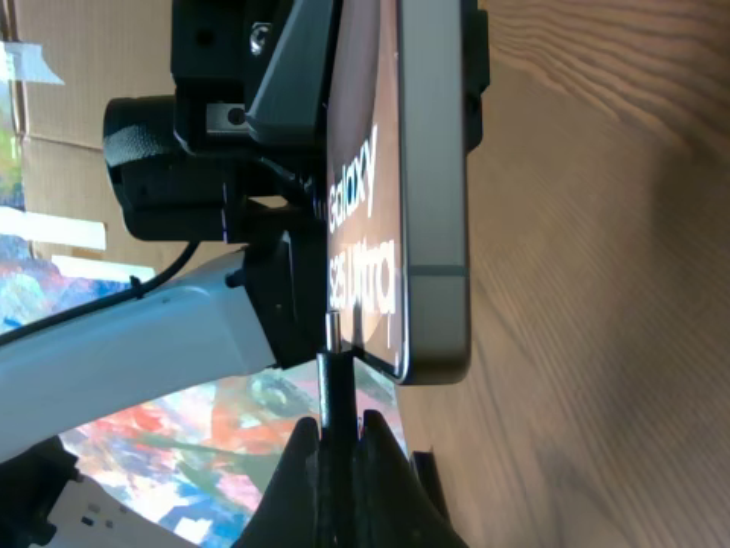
Determine the distance from the phone located at <431, 181> to point <78, 227>. Answer in centimetres.
approx 85.9cm
I'm wondering how far point <426, 355> is from point <78, 57>. Answer in centimetres.
About 77.0cm, straight-line.
Compare the depth of the phone located at <431, 181> and point <119, 490>. Which is farther?
Point <119, 490> is further.
How far off is point <73, 40> from whoever took this picture in centimetres?
Maybe 63.4cm.
Estimate how far from the lens point <420, 236> is. Answer in centimetres.
Estimated at 6.3cm.
What's the range from the camera to point <78, 57> in centimetres?
Looks like 64.4cm.
Estimate the camera's range to point <78, 227>. Answer in centimetres.
Somewhere near 77.3cm.
Point <420, 236> and point <73, 40>: distance in centimetres?
Around 76.5cm.
